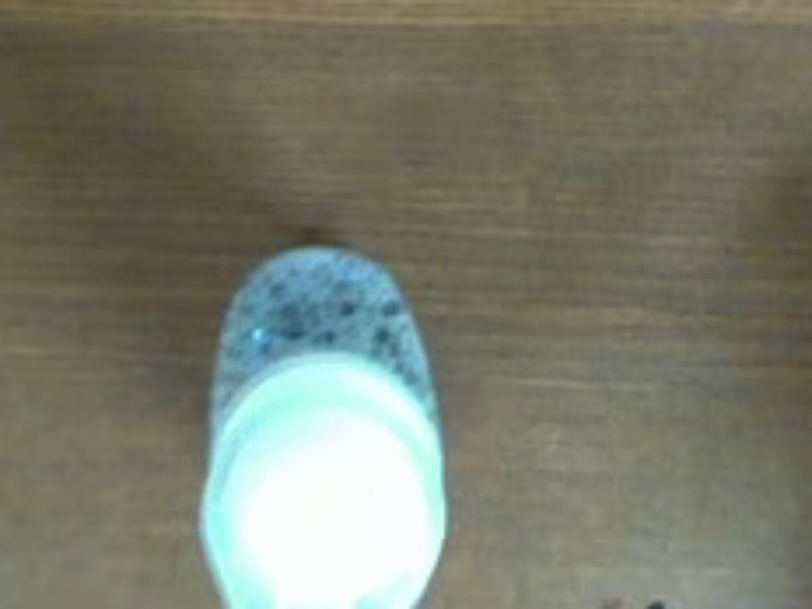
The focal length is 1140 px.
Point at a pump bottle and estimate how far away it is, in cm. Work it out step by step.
Pixel: (323, 484)
Edges: (201, 523), (446, 523)
Apparent span = 446 - 201 = 245 px
Real span ≈ 3.7 cm
Distance from the camera = focal length · real span / apparent span = 1140 · 3.7 / 245 = 17.2 cm
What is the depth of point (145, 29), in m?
0.336
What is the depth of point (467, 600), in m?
0.328
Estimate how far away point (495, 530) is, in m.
0.328
